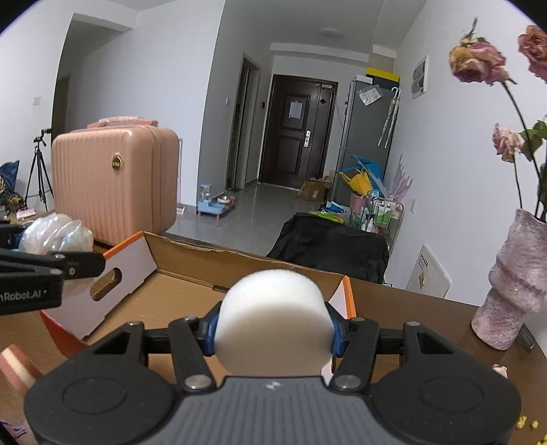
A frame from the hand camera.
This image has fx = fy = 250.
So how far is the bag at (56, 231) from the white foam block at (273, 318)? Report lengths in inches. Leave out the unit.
6.1

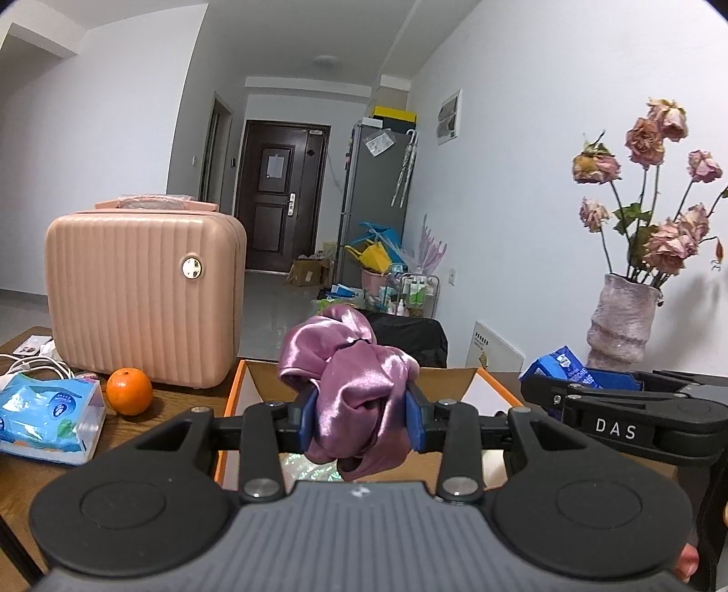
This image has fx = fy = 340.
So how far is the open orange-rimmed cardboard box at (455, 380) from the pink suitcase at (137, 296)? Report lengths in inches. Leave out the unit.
17.2

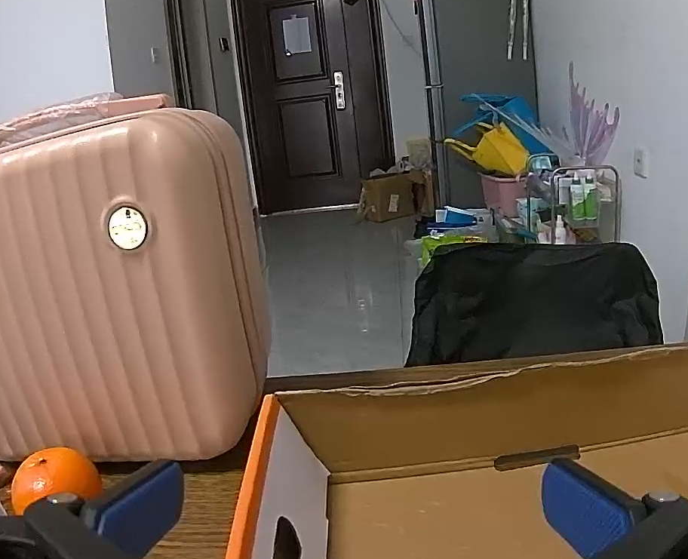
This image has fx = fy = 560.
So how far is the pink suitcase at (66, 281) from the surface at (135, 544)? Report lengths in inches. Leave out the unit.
9.7

